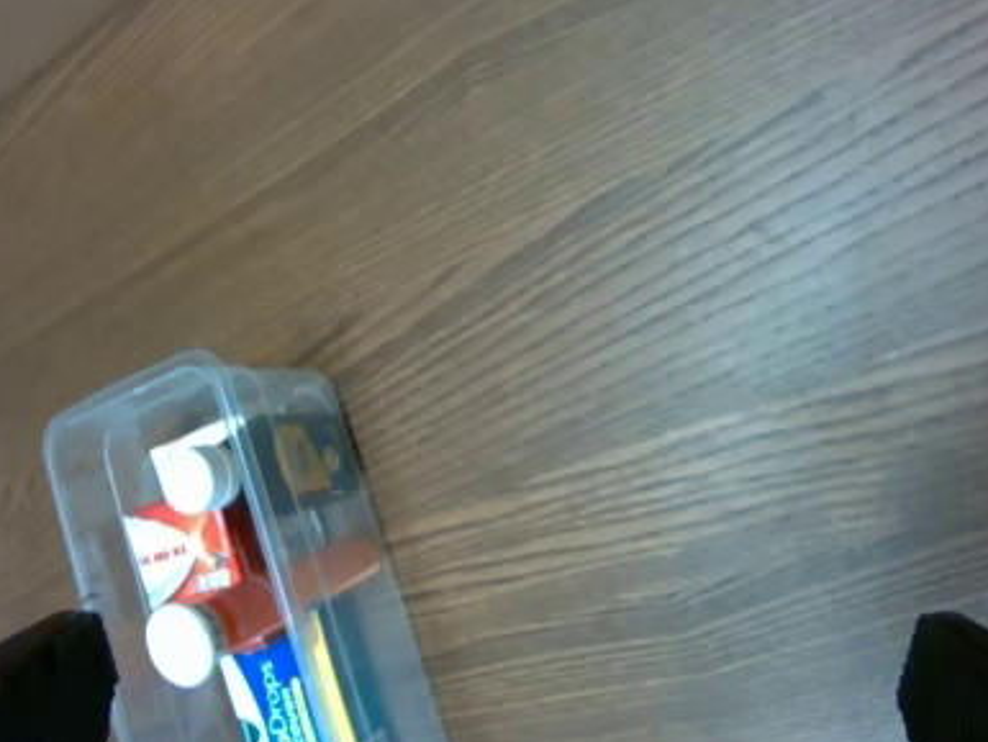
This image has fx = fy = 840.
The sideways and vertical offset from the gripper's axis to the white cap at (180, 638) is 16.4 cm left and 23.9 cm down.
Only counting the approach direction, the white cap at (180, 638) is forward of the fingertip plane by 25.4 cm.
